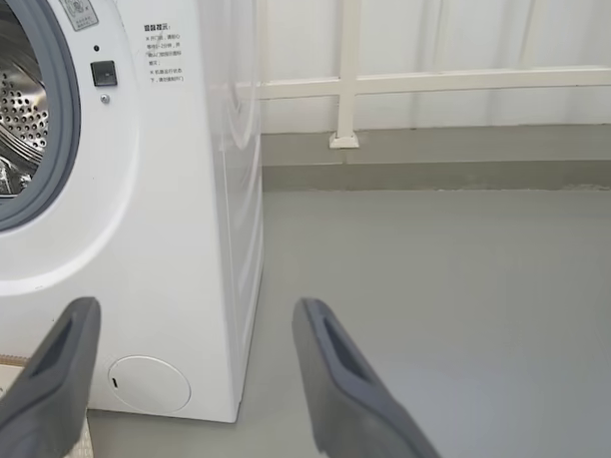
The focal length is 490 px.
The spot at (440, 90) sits 134.3 cm from the camera.
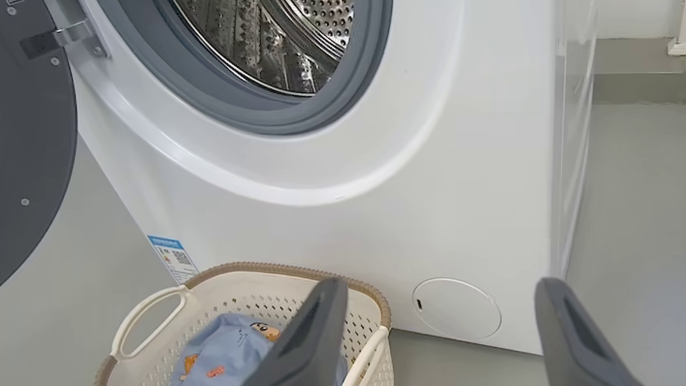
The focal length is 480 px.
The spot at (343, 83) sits 44.6 cm from the camera.
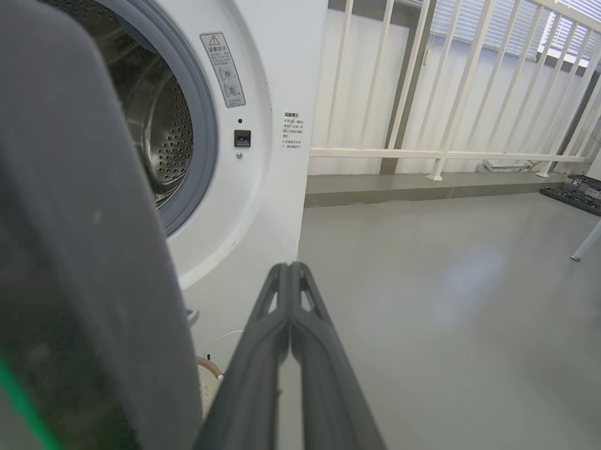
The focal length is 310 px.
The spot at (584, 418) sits 59.7 cm from the camera.
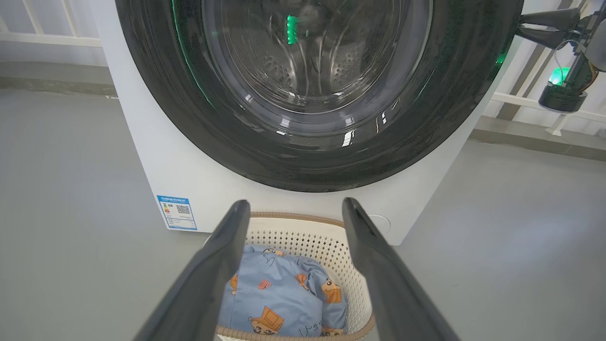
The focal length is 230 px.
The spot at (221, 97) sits 34.2 cm from the camera.
